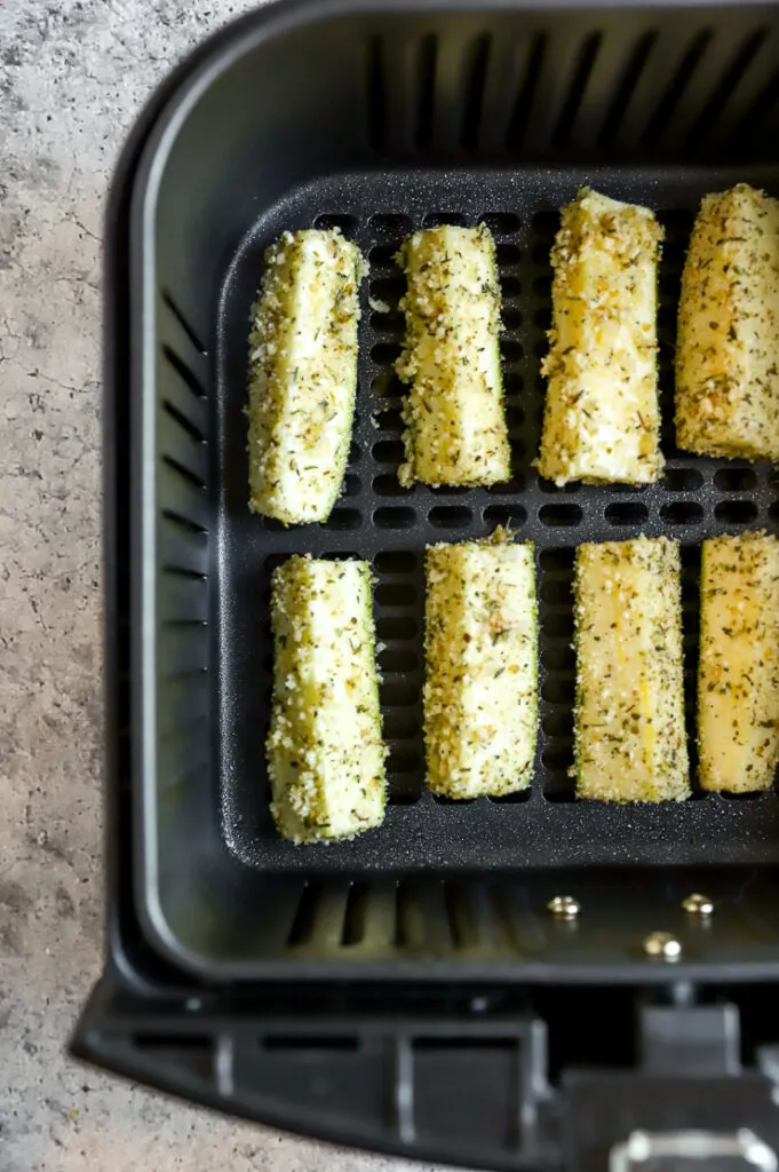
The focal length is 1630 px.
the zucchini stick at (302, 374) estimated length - 7.7 cm
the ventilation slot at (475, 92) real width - 0.5 cm
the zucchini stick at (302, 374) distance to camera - 42.1 cm
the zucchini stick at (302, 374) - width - 2.8 cm
